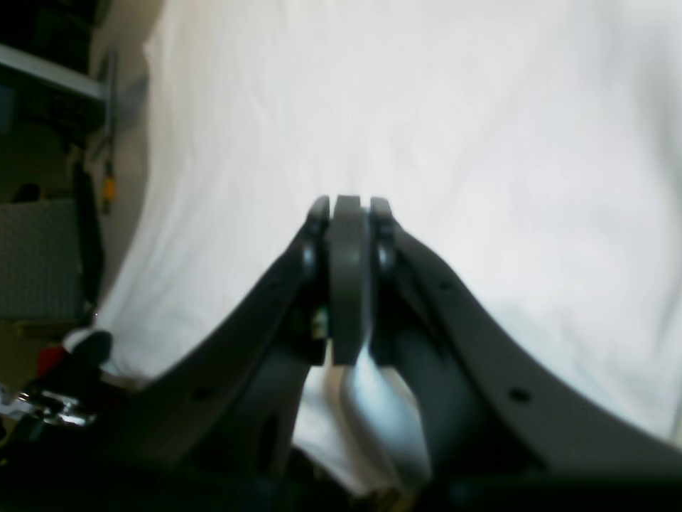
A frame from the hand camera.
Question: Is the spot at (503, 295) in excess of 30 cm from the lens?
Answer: nope

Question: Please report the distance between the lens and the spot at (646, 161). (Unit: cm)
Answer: 14.0

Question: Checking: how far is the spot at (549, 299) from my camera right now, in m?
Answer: 0.160

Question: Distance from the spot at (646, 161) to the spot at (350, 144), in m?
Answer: 0.165

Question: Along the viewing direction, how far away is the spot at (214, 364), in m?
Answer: 0.064

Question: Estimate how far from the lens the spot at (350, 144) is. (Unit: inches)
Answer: 10.2

